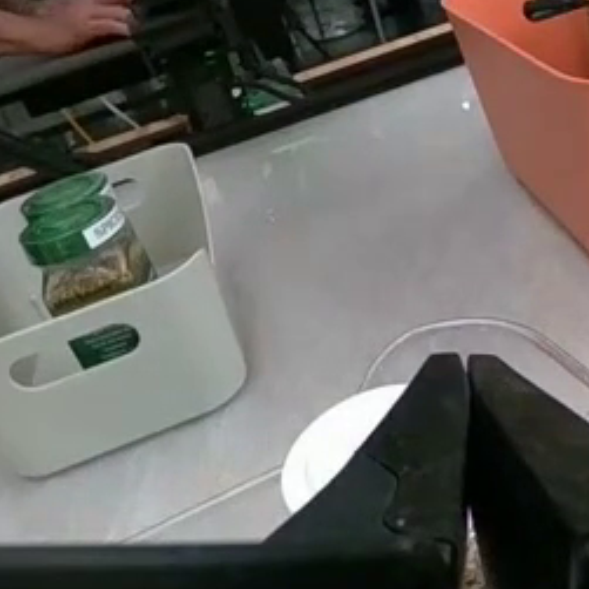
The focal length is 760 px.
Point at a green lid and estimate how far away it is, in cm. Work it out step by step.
Position in the image: (69, 231)
Edge pixels: (25, 248), (122, 214)
Size in pixels = sqrt((122 - 25)^2 + (248 - 214)^2) = 103 px
True size: about 4.5 cm
Distance = focal length * true size / size in pixels = 760 * 4.5 / 103 = 33.2 cm
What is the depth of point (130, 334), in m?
0.35
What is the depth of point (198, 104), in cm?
72.1
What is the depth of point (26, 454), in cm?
36.7
